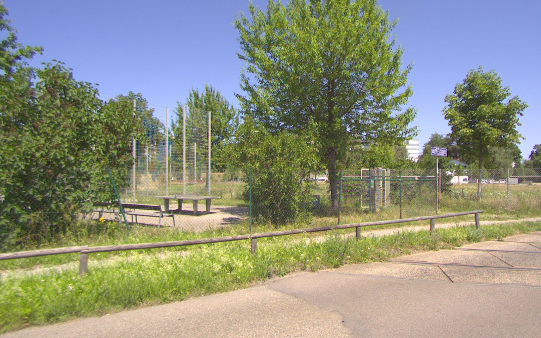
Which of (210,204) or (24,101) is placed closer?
(24,101)

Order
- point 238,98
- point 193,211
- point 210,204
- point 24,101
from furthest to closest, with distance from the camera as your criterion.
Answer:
point 210,204 > point 193,211 > point 238,98 > point 24,101

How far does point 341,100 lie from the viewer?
1297cm

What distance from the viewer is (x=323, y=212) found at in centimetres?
1381

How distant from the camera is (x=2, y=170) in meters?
6.73

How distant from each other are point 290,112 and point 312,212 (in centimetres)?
412

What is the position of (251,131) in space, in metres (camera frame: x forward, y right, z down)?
(11.12, -0.62, -1.22)

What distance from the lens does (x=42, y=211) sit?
716 cm

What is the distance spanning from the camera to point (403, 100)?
1319cm

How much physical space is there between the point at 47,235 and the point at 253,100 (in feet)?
25.9

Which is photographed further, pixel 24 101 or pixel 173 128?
pixel 173 128

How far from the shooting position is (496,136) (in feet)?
57.5

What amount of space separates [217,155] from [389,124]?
54.4ft

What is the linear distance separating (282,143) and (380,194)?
10.1 meters

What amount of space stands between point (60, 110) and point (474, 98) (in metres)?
17.9

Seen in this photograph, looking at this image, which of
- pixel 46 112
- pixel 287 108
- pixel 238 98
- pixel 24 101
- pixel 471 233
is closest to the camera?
pixel 24 101

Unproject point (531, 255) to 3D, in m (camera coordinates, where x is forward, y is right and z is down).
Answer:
(6.29, 5.06, 1.61)

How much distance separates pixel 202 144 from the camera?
2690cm

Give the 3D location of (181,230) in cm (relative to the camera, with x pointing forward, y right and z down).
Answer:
(897, -240, 159)

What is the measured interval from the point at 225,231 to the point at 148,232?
194cm

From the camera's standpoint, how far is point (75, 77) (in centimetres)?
811

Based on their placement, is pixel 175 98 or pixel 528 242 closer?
pixel 528 242

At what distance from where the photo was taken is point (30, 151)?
20.6 feet
